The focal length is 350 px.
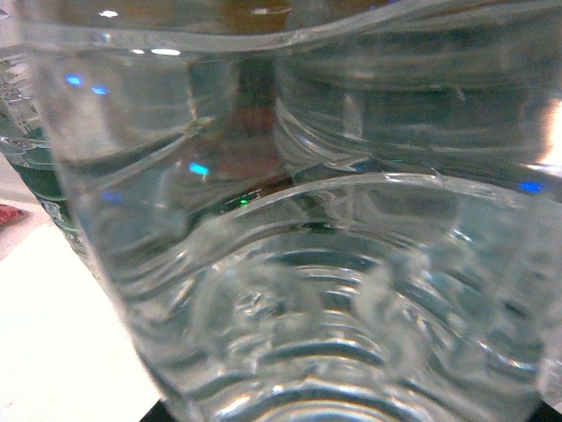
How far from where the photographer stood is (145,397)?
192mm

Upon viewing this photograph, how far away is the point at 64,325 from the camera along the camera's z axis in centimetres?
22.7

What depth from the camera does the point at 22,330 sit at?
0.745 ft

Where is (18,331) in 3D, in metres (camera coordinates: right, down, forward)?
(-0.172, 0.073, 0.226)

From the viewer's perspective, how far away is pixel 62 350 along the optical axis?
214 mm

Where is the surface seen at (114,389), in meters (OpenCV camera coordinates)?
(-0.095, 0.095, 0.194)

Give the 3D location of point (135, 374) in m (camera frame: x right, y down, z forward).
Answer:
(-0.086, 0.089, 0.200)

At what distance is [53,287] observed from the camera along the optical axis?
9.87 inches

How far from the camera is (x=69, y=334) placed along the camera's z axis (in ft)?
0.727

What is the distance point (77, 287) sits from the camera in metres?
0.249

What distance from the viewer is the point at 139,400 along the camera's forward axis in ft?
0.621

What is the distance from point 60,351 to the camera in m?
0.214
